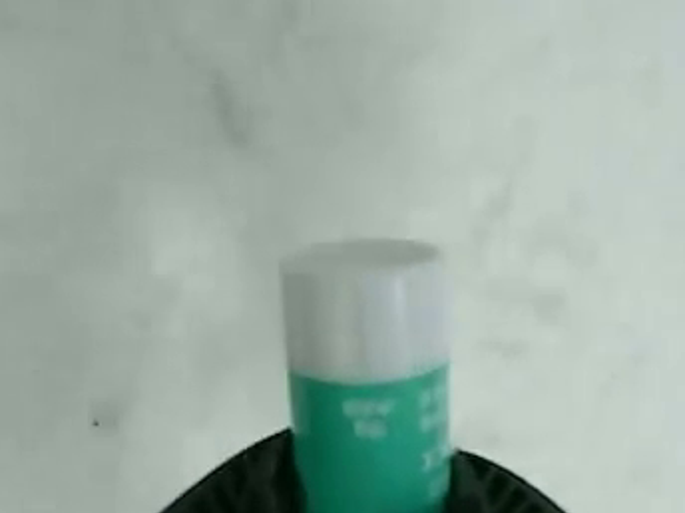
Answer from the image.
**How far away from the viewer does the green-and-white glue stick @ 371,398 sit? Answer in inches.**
~4.6 inches.

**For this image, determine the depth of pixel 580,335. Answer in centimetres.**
~18.5 centimetres.

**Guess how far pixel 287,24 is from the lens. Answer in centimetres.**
~16.5 centimetres.

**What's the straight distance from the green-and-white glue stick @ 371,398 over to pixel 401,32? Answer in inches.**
~3.1 inches.

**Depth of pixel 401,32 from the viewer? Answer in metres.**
~0.168 metres.

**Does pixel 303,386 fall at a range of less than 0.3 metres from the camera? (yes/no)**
Yes.

